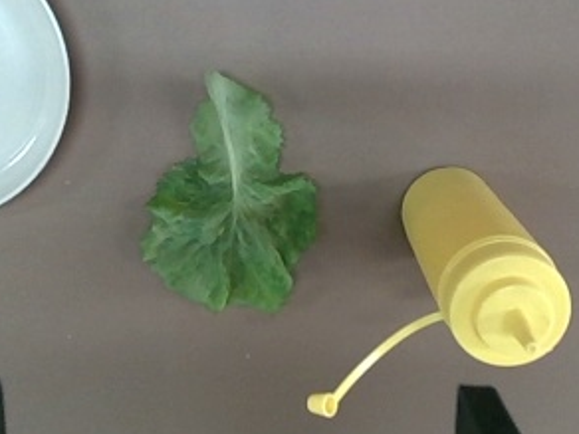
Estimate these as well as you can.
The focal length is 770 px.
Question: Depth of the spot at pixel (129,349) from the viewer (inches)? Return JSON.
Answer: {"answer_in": 22.9}

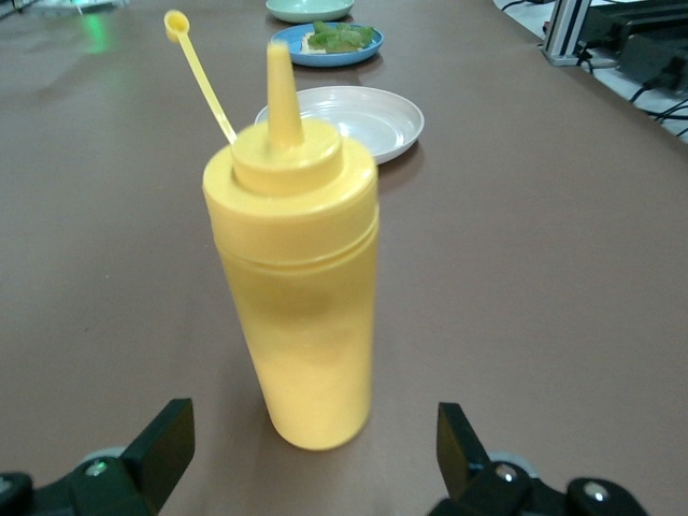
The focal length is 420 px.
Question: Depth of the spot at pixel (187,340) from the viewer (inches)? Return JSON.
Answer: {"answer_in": 11.5}

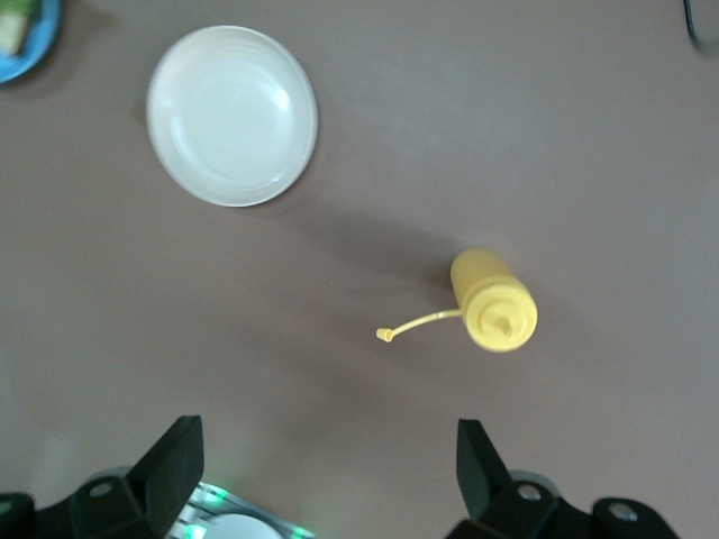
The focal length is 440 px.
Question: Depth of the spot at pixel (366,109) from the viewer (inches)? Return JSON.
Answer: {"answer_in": 19.9}

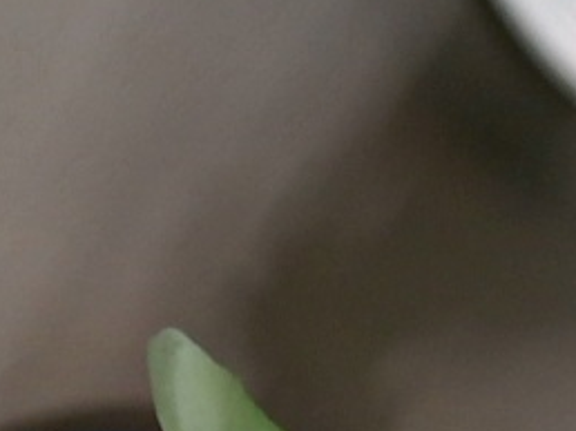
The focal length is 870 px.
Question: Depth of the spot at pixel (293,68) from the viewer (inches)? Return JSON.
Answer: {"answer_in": 8.6}

